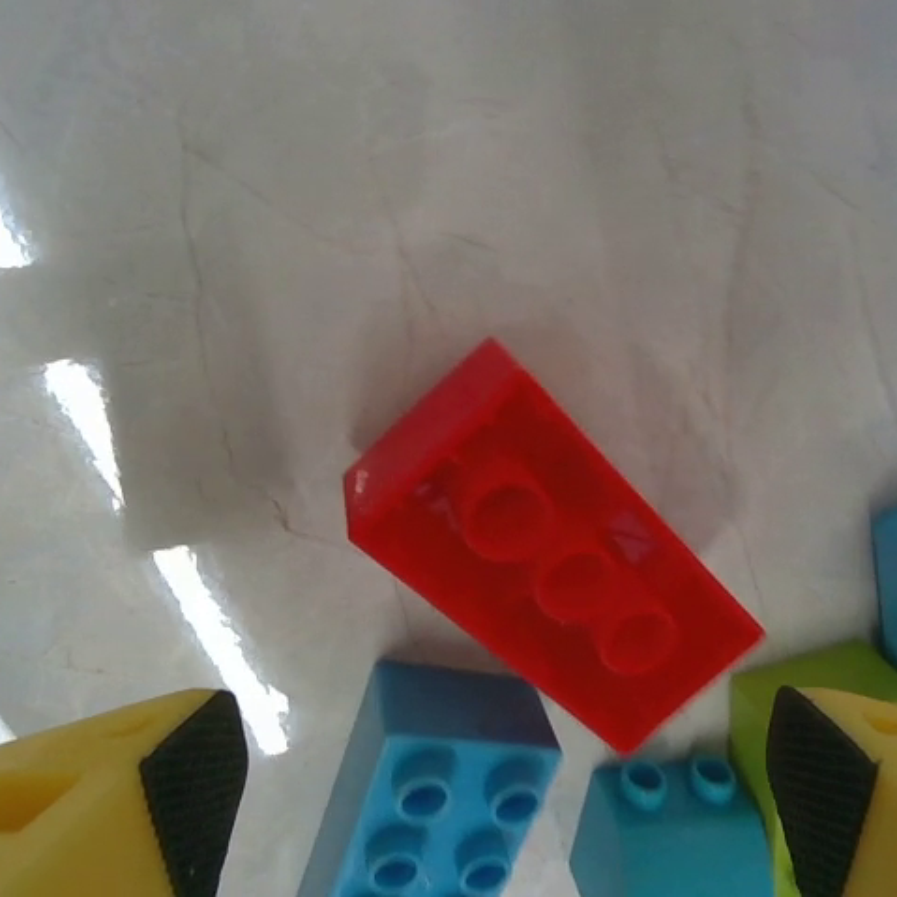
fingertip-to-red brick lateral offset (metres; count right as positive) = +0.006
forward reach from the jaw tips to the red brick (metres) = 0.020
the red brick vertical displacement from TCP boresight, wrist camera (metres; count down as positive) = -0.012
